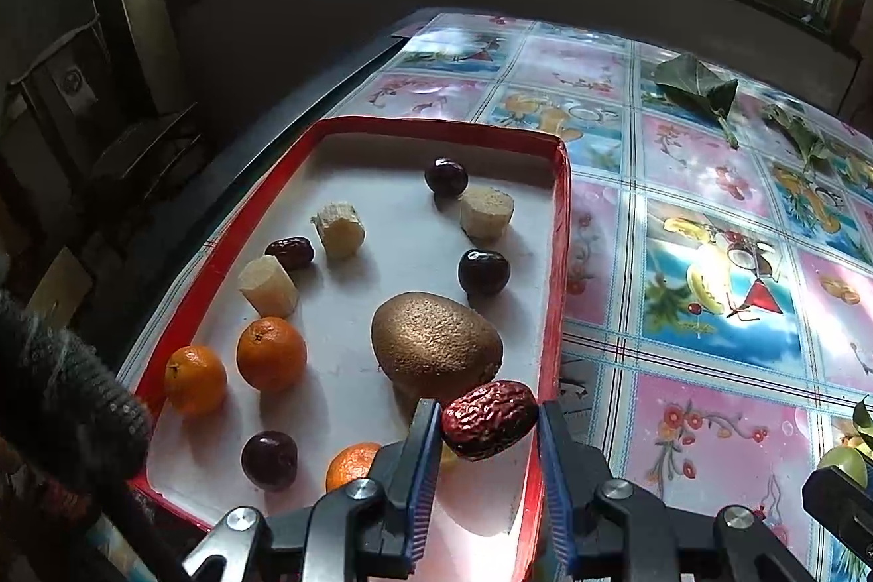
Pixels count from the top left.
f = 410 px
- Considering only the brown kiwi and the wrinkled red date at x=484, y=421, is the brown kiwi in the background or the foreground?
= the background
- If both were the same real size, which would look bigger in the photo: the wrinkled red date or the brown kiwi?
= the wrinkled red date
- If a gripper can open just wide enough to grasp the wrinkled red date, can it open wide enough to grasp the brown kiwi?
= no
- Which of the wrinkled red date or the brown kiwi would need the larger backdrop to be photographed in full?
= the brown kiwi
